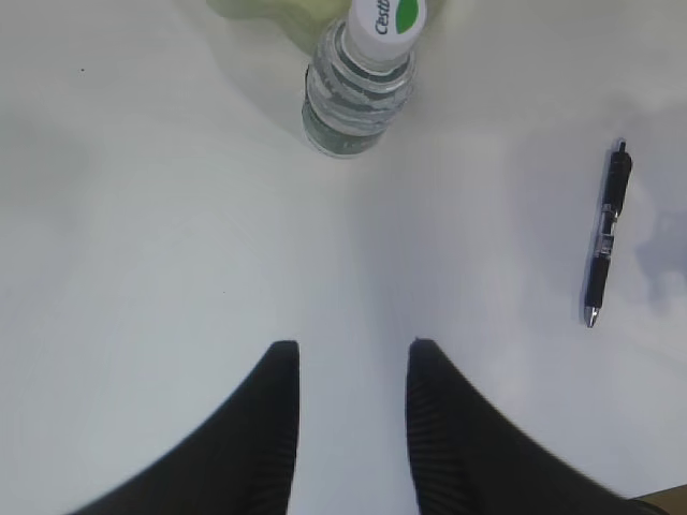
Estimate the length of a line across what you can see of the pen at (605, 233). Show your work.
Actual span ≈ 14.7 cm
Endpoints: (587, 323), (625, 142)
Span in the image = sqrt((625 - 587)^2 + (323 - 142)^2) = 185 px
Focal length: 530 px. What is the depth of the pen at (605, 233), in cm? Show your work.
Depth = focal length * actual span / span in the image = 530 * 14.7 / 185 = 42.1 cm
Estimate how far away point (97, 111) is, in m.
0.38
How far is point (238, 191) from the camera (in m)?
0.39
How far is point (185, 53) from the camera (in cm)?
38.8
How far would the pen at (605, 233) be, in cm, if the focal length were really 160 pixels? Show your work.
Depth = focal length * actual span / span in the image = 160 * 14.7 / 185 = 12.7 cm
